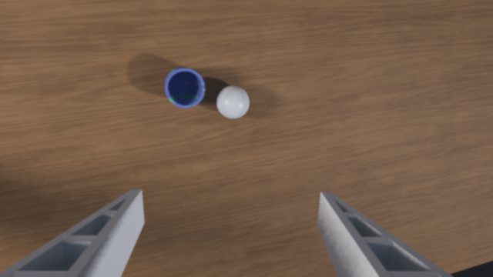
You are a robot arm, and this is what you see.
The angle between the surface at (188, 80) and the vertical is 90°.
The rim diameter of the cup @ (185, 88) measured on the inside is 1.6 in.
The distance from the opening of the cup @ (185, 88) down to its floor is 1.5 in.
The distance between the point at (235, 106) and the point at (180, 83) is 3.1 in.
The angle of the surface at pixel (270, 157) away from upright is 90°.
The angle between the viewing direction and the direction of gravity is 22°.
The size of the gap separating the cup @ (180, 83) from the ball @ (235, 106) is 0.8 in.
